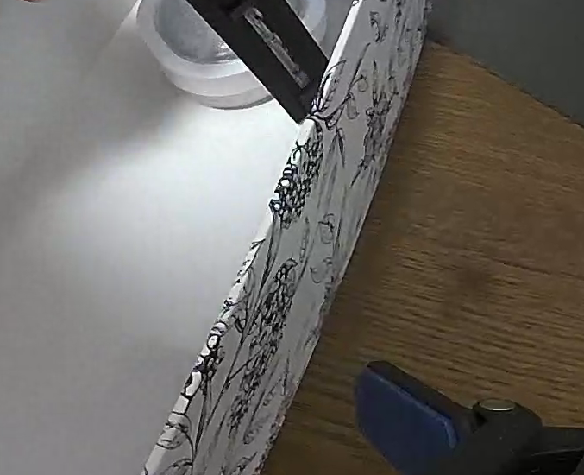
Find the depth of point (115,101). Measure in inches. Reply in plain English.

Roughly 11 inches from the viewpoint.

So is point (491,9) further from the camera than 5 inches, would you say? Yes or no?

yes

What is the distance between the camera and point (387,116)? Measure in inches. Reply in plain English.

Point (387,116) sits about 9 inches away.

